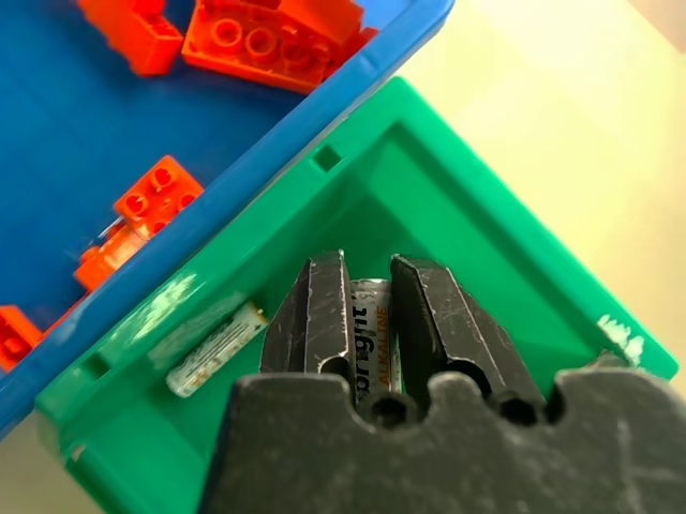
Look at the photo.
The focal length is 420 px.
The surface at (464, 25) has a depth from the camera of 198 mm.
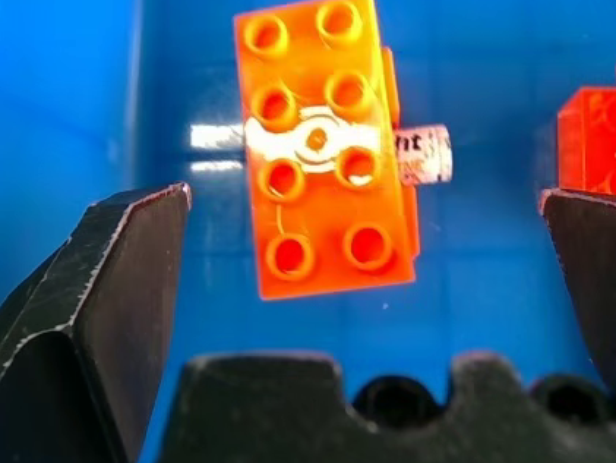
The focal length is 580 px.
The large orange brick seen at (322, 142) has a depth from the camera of 108 mm.
